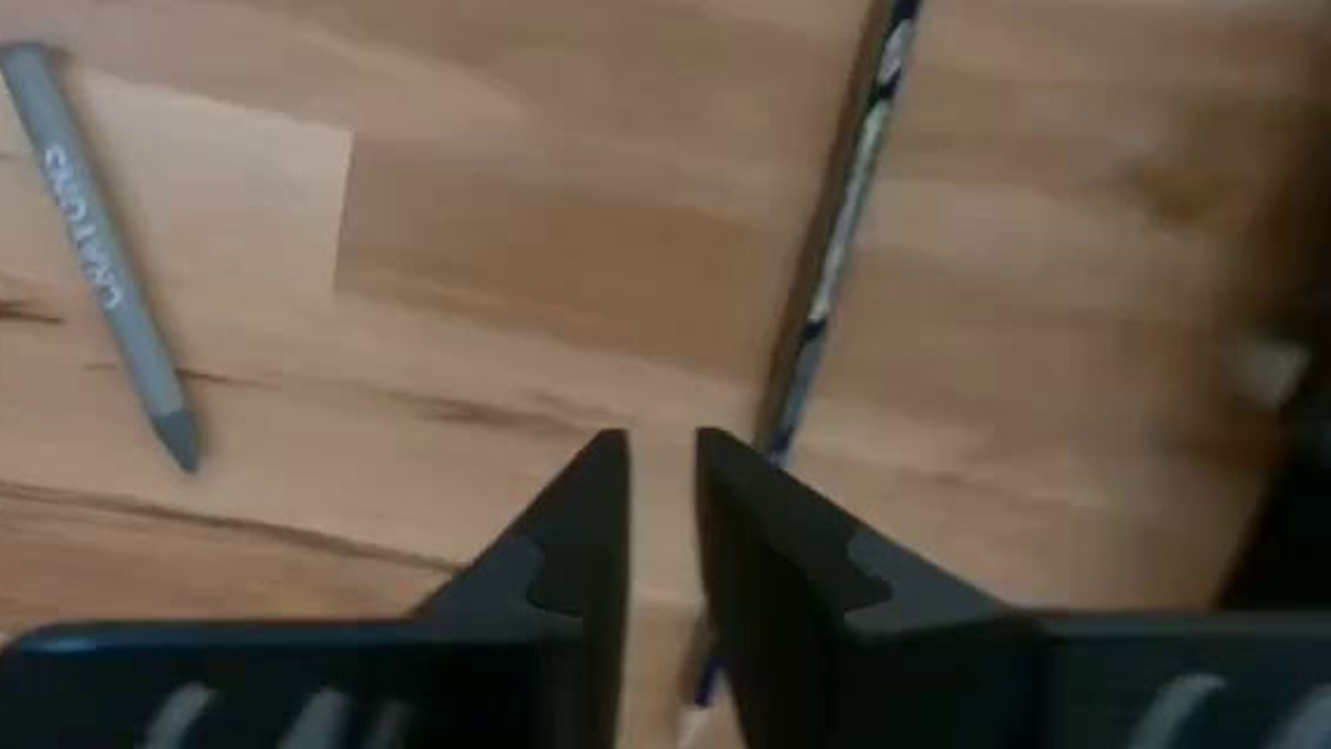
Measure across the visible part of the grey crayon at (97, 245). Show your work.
Physical size ≈ 9.5 cm
Opposite edges: (16, 45), (189, 470)
Size in pixels = √((189 - 16)² + (470 - 45)²) = 459 px
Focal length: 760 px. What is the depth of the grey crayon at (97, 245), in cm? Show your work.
Distance from the camera = focal length · physical size / size in pixels = 760 · 9.5 / 459 = 15.7 cm
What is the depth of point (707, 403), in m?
0.163
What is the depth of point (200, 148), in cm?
15.5
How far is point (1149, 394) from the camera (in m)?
0.156
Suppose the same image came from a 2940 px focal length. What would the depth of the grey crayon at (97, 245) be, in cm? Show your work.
Distance from the camera = focal length · physical size / size in pixels = 2940 · 9.5 / 459 = 60.8 cm
